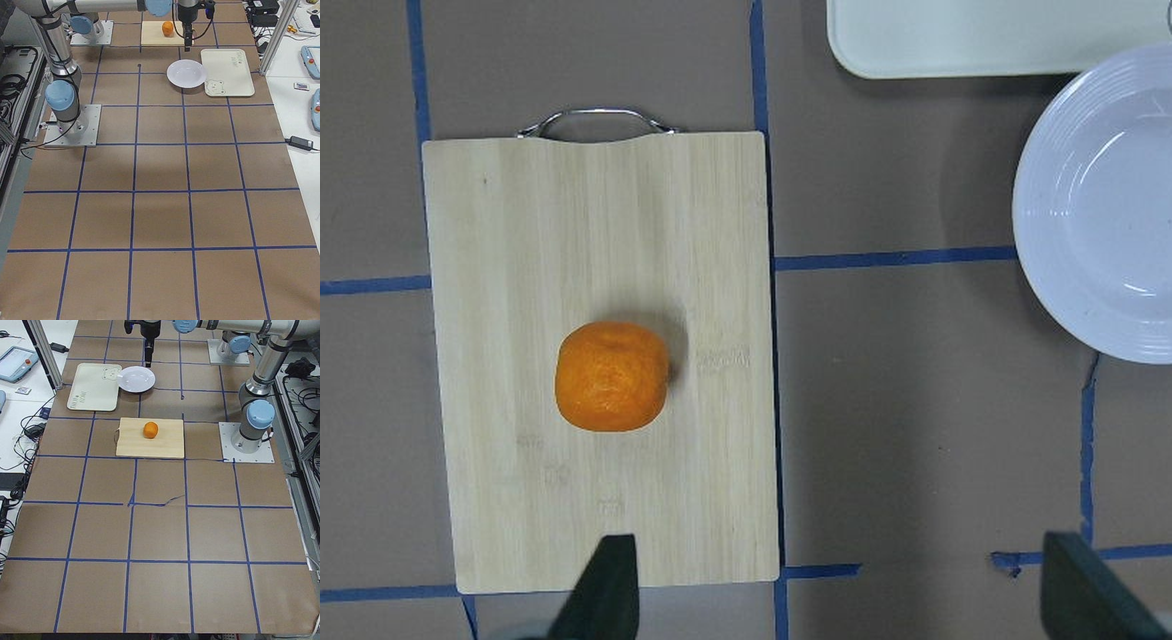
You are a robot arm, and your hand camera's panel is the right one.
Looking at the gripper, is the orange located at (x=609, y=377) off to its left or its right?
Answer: Left, no doubt.
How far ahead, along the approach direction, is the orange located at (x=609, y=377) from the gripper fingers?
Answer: 26.7 cm forward.
